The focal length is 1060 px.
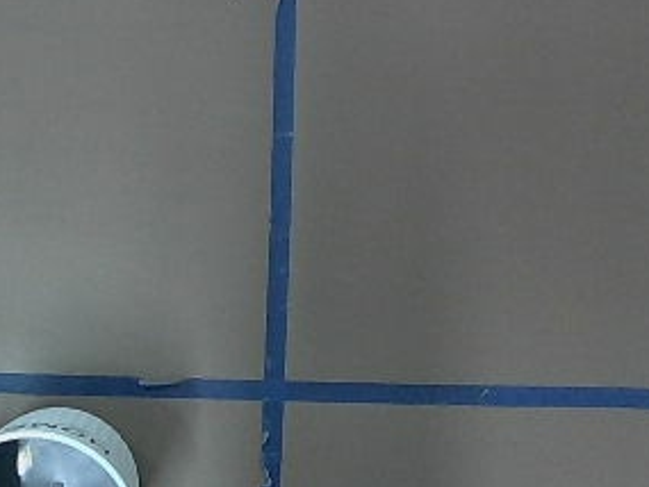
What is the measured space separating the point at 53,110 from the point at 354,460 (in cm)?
21.6

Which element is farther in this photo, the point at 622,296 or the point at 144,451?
the point at 622,296

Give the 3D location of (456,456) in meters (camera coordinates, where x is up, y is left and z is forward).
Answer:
(-0.101, -0.062, 0.507)

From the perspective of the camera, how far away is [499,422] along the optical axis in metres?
0.510

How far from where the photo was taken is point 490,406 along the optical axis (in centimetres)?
51.0

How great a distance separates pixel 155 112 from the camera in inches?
19.30

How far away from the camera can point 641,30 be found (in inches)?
20.65

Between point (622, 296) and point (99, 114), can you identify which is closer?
point (99, 114)

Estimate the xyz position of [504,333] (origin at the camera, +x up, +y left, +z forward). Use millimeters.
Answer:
(-43, -84, 512)

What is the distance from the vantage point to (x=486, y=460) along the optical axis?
20.02 inches

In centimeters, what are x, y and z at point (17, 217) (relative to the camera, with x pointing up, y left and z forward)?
(1.3, 14.2, 47.9)

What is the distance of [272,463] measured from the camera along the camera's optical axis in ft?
1.621

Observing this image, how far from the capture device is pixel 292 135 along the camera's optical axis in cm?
49.9

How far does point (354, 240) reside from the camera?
0.502 m

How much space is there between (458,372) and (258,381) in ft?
0.310

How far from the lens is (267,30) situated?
0.499m

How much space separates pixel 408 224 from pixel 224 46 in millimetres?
119

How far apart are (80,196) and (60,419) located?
10.4 cm

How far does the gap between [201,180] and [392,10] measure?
0.386ft

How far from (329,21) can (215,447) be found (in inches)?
8.06
